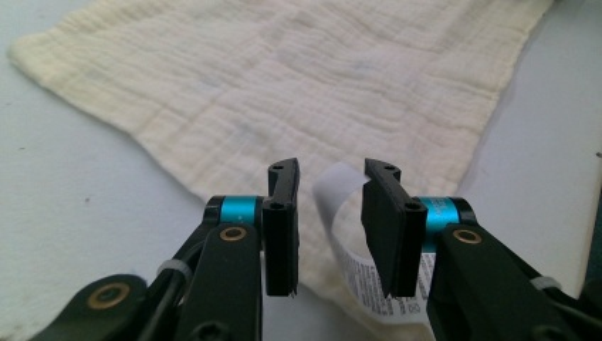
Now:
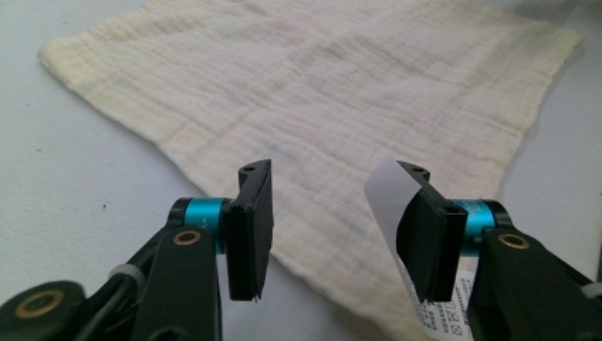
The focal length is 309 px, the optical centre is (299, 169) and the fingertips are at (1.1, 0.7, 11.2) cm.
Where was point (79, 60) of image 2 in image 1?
[49, 56]
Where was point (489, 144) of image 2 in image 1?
[462, 110]
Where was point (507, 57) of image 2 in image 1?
[481, 15]
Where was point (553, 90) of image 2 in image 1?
[529, 45]
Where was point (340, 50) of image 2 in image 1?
[309, 18]
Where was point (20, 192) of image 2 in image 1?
[4, 191]
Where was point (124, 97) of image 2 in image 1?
[96, 89]
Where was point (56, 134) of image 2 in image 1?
[32, 132]
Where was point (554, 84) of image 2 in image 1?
[531, 39]
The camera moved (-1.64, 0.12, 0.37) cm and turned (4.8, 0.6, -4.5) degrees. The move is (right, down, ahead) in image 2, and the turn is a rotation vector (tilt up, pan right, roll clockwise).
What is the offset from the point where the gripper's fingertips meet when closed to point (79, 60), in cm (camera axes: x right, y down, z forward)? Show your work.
In image 1: (49, 56)
Lens distortion: small
Corrected for the turn = (49, 56) rotated by (-4.8, -0.6, 4.5) degrees = (59, 65)
Disparity in x = 59 - 79 = -20 px
Pixels from centre = 59 - 299 = -240 px
Depth = (focal length * move right - pixels from centre * move ahead) / disparity = (309 * (-1.64) - (-240) * 0.37) / (-20) = (-506.76 - (-88.8)) / (-20) = -417.96 / (-20) = 20.9 cm
Right of the camera ~ -15.1 cm
Down from the camera ~ -7.5 cm
From the fingertips = (right, down, depth) - fingertips = (-15.1, -7.5, 20.9) - (1.1, 0.7, 11.2) = (-16.2, -8.2, 9.7) cm
Between the fingers? no
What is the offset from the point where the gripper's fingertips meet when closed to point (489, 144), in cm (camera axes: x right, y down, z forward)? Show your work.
In image 1: (462, 110)
Lens distortion: small
Corrected for the turn = (462, 110) rotated by (-4.8, -0.6, 4.5) degrees = (459, 149)
Disparity in x = 459 - 489 = -30 px
Pixels from centre = 459 - 299 = 160 px
Depth = (focal length * move right - pixels from centre * move ahead) / disparity = (309 * (-1.64) - 160 * 0.37) / (-30) = (-506.76 - 59.2) / (-30) = -565.96 / (-30) = 18.9 cm
Right of the camera = (x - centre x) * depth / focal length = (489 - 299) * 18.9 / 309 = 11.6 cm
Down from the camera = (y - centre y) * depth / focal length = (144 - 169) * 18.9 / 309 = -1.5 cm
From the fingertips = (right, down, depth) - fingertips = (11.6, -1.5, 18.9) - (1.1, 0.7, 11.2) = (10.5, -2.2, 7.7) cm
Between the fingers? no
